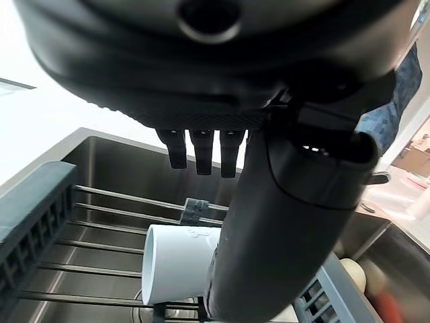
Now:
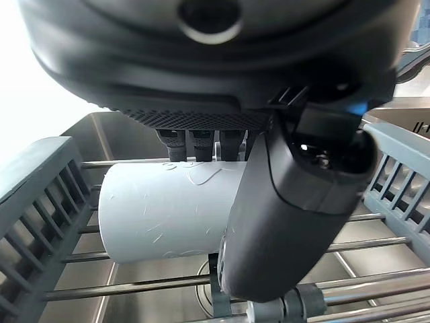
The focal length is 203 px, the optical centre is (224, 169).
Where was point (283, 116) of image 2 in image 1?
on the gripper
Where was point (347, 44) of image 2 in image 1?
on the gripper
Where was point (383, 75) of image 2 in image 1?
on the gripper
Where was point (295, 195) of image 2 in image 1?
on the gripper
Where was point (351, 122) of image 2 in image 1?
on the gripper
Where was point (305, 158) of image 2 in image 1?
on the gripper
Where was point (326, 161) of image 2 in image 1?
on the gripper
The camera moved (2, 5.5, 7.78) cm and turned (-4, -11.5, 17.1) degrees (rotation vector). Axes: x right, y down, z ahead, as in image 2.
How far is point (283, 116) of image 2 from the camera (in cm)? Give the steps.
Match in image 1: it moves with the camera, so can't triangulate
Depth ~ 6.1 cm
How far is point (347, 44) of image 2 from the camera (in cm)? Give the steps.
Match in image 1: it moves with the camera, so can't triangulate
Depth ~ 4.2 cm
